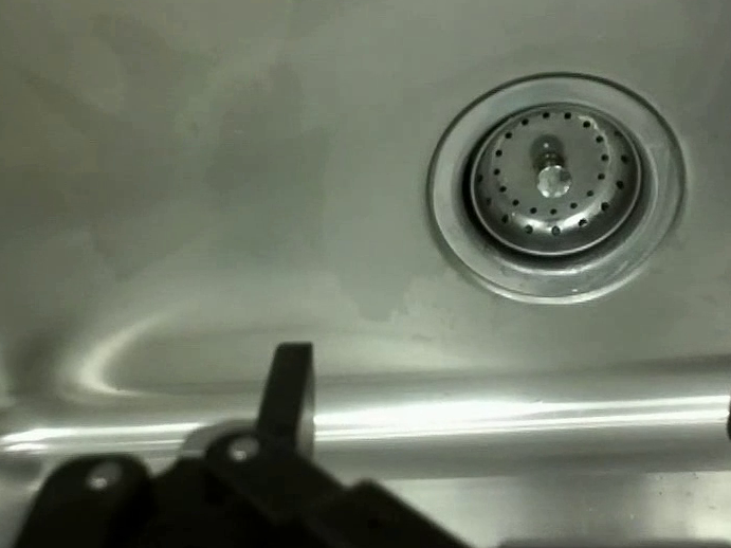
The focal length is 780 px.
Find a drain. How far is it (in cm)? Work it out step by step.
Location: (554, 167)
Edges: (430, 188), (682, 188)
Size in the image = 682 − 430 = 252 px
True size ≈ 11.4 cm
Distance from the camera = focal length × true size / size in the image = 780 × 11.4 / 252 = 35.3 cm
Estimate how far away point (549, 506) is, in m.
0.41
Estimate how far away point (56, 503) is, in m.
0.10
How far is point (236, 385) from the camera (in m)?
0.43
